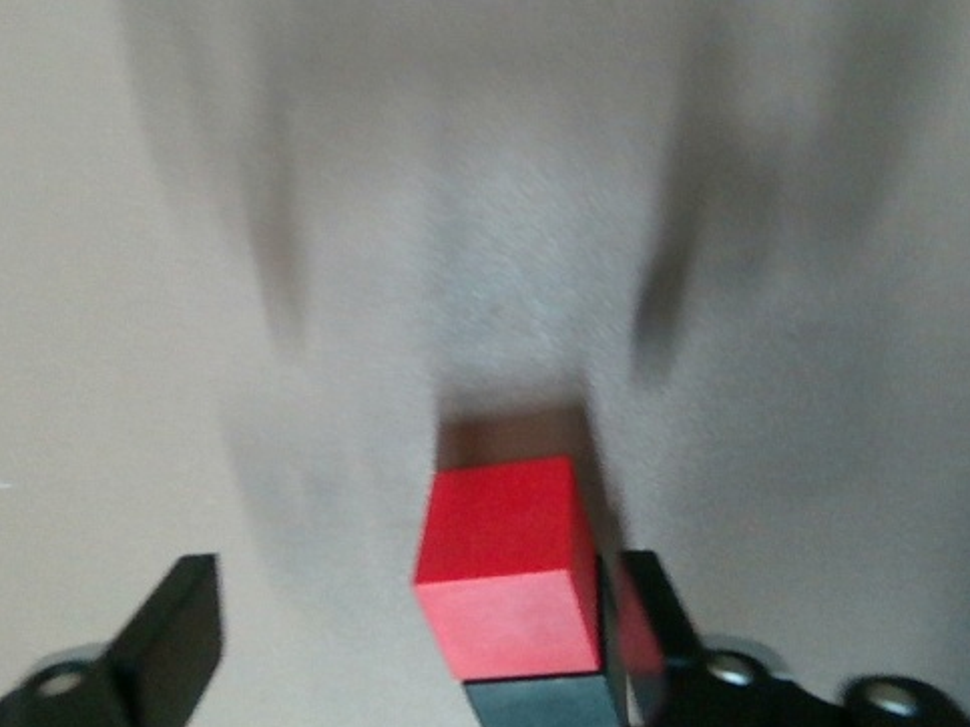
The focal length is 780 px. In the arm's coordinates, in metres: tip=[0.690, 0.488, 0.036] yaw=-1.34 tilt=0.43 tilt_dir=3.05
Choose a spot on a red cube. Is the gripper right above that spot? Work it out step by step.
Red cube: at (503, 579)
Spot straight below the gripper: (440, 484)
Error right in the picture ~ 0.018 m
Error up in the picture ~ 0.013 m, ignoring height (the point only appears below the landing spot because of the viewpoint)
Picture right, in the arm's axes = (cos(yaw), sin(yaw)) = (cos(-1.34), sin(-1.34)) = (0.229, -0.973)
Picture up, in the arm's axes = (-sin(yaw), cos(yaw)) = (0.973, 0.229)
Move = error right * picture right + error up * picture up = 0.018 * (0.229, -0.973) + 0.013 * (0.973, 0.229) = (0.017, -0.015) m
Goal = tip + move = (0.690, 0.488) + (0.017, -0.015) = (0.707, 0.473) m
Distance to move = sqrt(0.017**2 + (-0.015)**2) = 0.023 m
Lined up (within 0.02 m)? 0.023 >= 0.02, so no
